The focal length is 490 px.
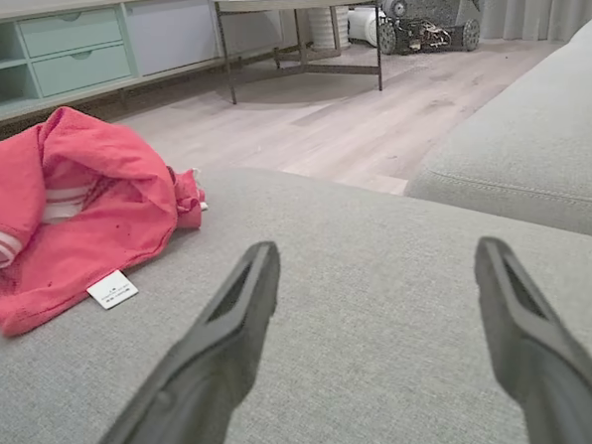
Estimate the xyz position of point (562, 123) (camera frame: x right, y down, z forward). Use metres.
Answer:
(0.375, -0.139, 0.642)

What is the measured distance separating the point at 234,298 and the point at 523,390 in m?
0.055

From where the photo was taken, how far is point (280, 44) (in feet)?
9.740

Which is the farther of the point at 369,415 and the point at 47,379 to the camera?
the point at 47,379

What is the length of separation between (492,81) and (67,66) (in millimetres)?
1913

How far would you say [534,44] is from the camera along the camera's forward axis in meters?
3.197

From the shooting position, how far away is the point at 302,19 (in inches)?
116.97

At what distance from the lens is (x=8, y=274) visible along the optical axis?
0.424m

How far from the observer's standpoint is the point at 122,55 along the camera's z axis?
2281 millimetres

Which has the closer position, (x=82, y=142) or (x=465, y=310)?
(x=465, y=310)

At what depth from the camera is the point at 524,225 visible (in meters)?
0.416

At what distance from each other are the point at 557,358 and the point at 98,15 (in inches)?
95.57

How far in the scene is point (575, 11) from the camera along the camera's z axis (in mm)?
3102

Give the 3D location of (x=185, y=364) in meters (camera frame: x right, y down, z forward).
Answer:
(-0.017, 0.022, 0.079)

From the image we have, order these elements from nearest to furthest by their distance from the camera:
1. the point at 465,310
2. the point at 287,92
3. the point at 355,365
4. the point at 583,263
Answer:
the point at 355,365, the point at 465,310, the point at 583,263, the point at 287,92

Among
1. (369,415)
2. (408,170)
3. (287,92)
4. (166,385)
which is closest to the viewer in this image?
(166,385)

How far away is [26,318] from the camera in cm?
37.2

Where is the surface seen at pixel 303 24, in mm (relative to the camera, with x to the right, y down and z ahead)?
(49, -1196, 2967)

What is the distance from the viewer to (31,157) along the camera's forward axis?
0.453 meters

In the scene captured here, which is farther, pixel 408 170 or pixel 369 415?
pixel 408 170

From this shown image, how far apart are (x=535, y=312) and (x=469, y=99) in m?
2.239

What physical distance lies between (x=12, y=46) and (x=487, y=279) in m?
2.317

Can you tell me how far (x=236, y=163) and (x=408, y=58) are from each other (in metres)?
1.898
